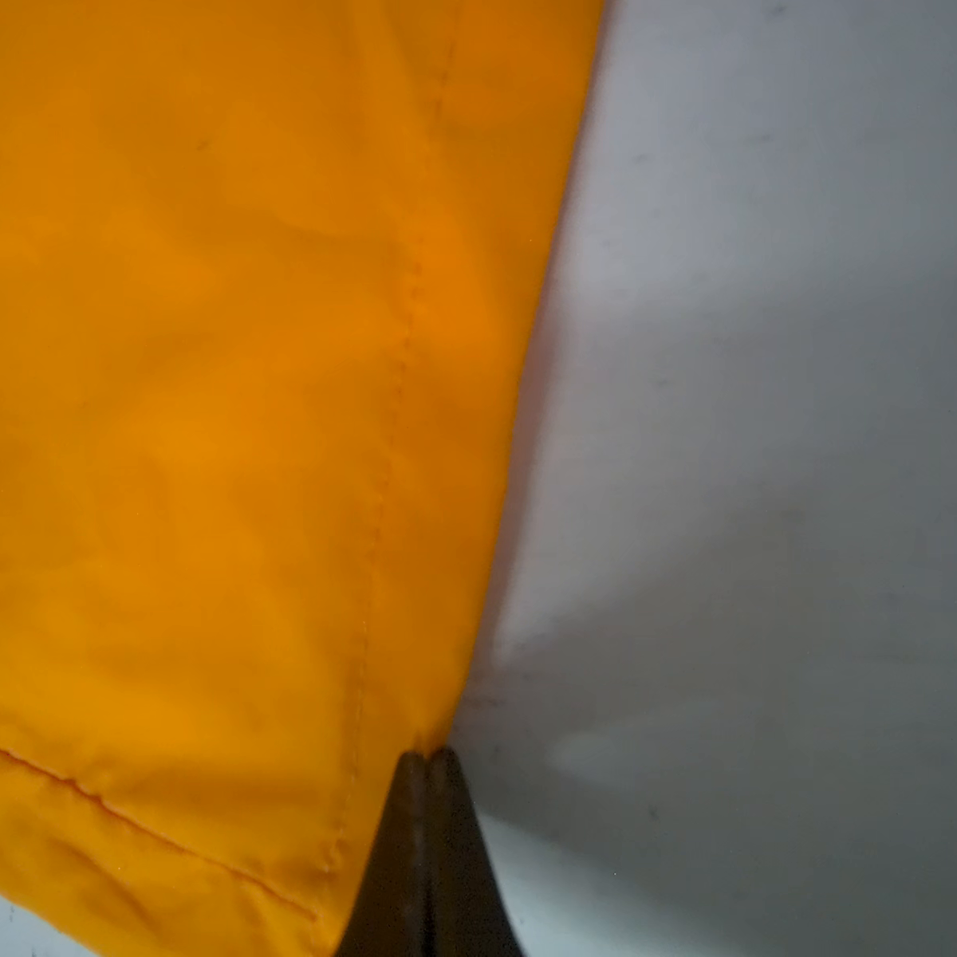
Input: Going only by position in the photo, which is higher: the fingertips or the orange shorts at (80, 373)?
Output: the orange shorts at (80, 373)
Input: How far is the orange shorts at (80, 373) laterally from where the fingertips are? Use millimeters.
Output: left by 67
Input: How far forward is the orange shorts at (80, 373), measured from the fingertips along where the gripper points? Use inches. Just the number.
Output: 1.6
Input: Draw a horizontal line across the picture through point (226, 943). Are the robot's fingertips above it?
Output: yes
